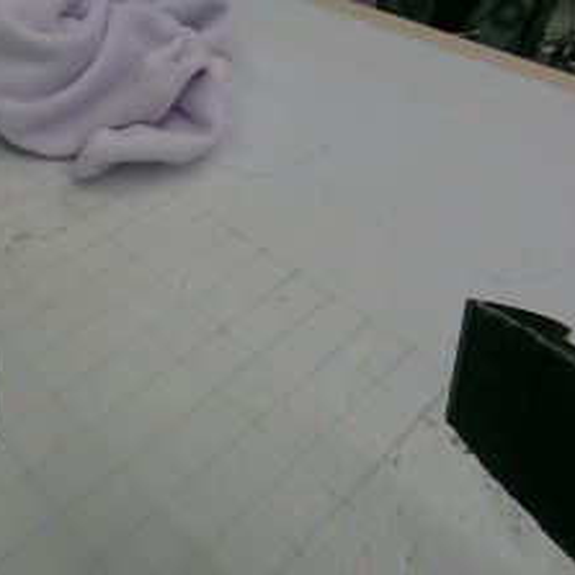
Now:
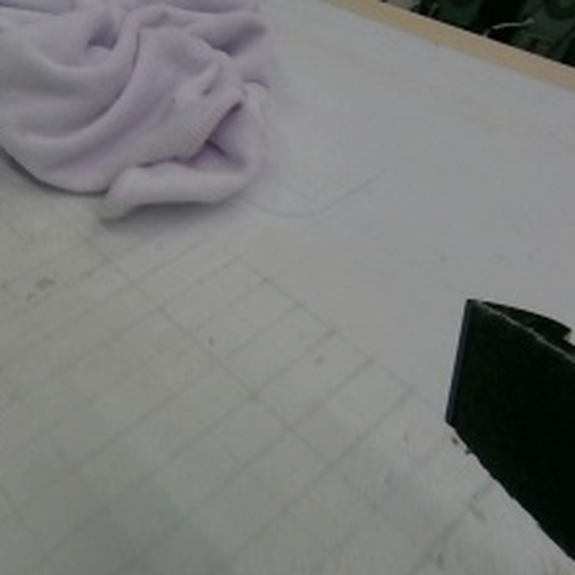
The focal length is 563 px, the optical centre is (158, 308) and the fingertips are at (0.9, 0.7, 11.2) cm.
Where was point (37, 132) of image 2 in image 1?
[12, 97]
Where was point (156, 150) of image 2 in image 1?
[126, 112]
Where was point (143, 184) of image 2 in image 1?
[114, 142]
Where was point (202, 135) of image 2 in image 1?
[170, 97]
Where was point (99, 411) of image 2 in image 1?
[76, 346]
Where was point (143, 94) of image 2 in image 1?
[113, 61]
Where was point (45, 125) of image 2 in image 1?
[20, 90]
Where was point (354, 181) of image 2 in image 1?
[313, 145]
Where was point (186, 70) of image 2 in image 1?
[154, 42]
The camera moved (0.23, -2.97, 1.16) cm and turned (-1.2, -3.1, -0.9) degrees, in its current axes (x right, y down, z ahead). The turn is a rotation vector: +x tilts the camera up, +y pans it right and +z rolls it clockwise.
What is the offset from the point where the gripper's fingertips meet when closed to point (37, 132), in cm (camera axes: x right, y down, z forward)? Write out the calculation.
In image 1: (12, 97)
Lens distortion: small
Without the rotation = (12, 97) rotated by (1.2, 3.1, 0.9) degrees = (46, 84)
Disparity in y = 84 − 132 = -48 px
Pixels from centre = 84 − 308 = -224 px
Depth = (focal length × move down − pixels from centre × move ahead) ÷ disparity = (563 × (-2.97) − (-224) × 1.16) ÷ (-48) = (-1672.11 − (-259.84)) ÷ (-48) = -1412.27 ÷ (-48) = 29.4 cm
Right of the camera = (x − centre x) × depth ÷ focal length = (37 − 158) × 29.4 ÷ 563 = -6.3 cm
Down from the camera = (y − centre y) × depth ÷ focal length = (132 − 308) × 29.4 ÷ 563 = -9.2 cm
From the fingertips = (right, down, depth) − fingertips = (-6.3, -9.2, 29.4) − (0.9, 0.7, 11.2) = (-7.2, -9.9, 18.2) cm
Would the fingertips close on that exact spot? no
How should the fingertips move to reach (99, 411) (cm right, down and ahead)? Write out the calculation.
In image 1: (76, 346)
Lens distortion: small
Without the rotation = (76, 346) rotated by (1.2, 3.1, 0.9) degrees = (106, 333)
Disparity in y = 333 − 411 = -78 px
Pixels from centre = 333 − 308 = 25 px
Depth = (focal length × move down − pixels from centre × move ahead) ÷ disparity = (563 × (-2.97) − 25 × 1.16) ÷ (-78) = (-1672.11 − 29) ÷ (-78) = -1701.11 ÷ (-78) = 21.8 cm
Right of the camera = (x − centre x) × depth ÷ focal length = (99 − 158) × 21.8 ÷ 563 = -2.3 cm
Down from the camera = (y − centre y) × depth ÷ focal length = (411 − 308) × 21.8 ÷ 563 = 4.0 cm
From the fingertips = (right, down, depth) − fingertips = (-2.3, 4.0, 21.8) − (0.9, 0.7, 11.2) = (-3.2, 3.3, 10.6) cm
Would the fingertips close on that exact spot? no
